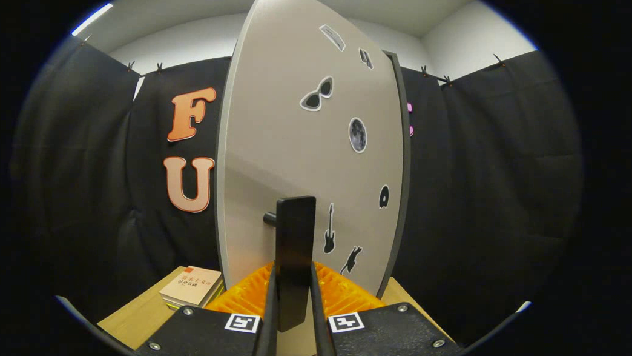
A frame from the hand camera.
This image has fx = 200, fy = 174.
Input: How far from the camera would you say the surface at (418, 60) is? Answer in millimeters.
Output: 1119 mm
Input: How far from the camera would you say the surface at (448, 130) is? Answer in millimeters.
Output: 941 mm
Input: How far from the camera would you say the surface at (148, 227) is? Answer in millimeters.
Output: 710 mm
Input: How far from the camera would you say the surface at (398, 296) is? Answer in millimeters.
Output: 652 mm
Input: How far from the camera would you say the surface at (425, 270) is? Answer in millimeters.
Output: 907 mm
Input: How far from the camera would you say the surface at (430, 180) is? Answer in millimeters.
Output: 930 mm
